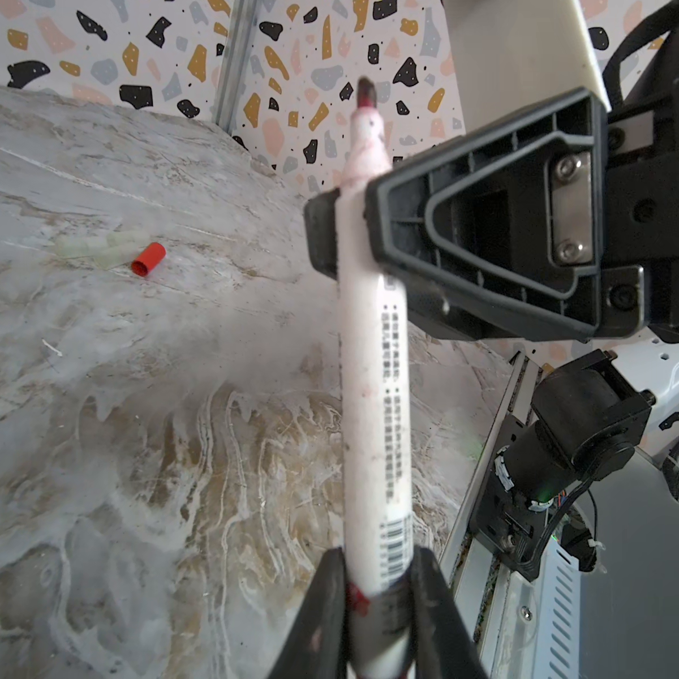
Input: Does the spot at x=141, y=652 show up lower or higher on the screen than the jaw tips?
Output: In the 2D image, the spot at x=141, y=652 appears lower than the jaw tips.
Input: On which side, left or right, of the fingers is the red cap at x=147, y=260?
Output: Looks like left.
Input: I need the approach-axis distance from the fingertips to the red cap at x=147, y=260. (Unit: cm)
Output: Estimated 30.1cm.
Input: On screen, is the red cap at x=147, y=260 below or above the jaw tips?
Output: In the image, the red cap at x=147, y=260 is above the jaw tips.
